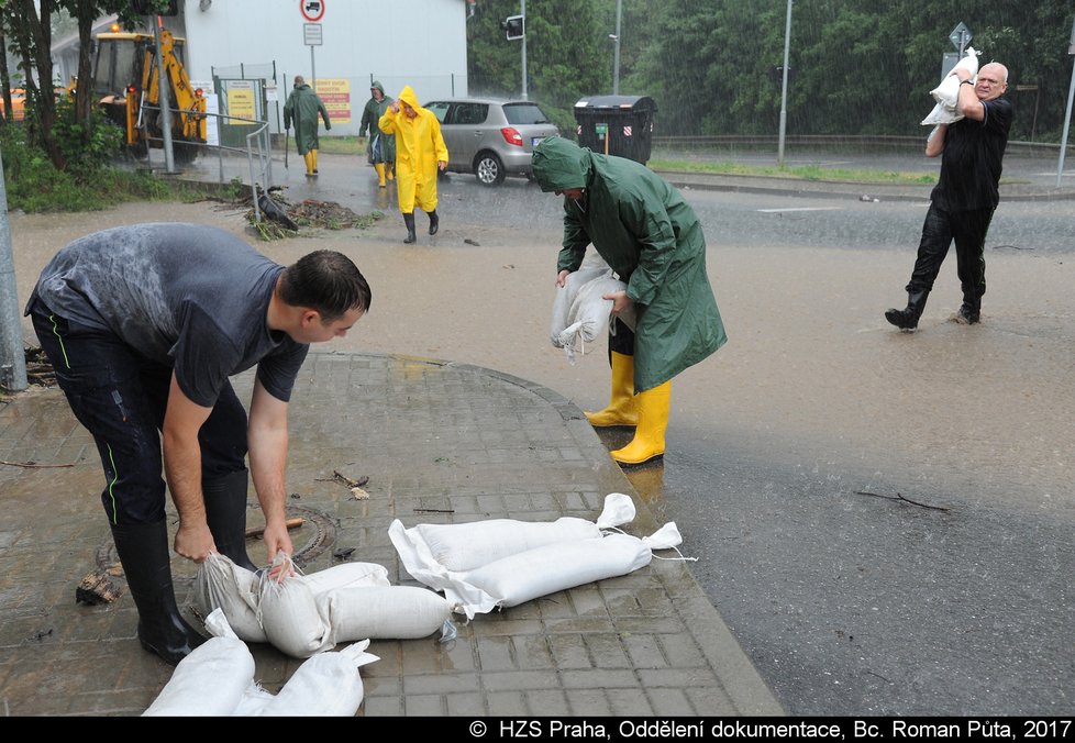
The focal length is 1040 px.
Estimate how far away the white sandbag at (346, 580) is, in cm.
350.2
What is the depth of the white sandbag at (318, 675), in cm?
287.7
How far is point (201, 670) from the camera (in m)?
2.812
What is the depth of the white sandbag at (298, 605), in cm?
317.4
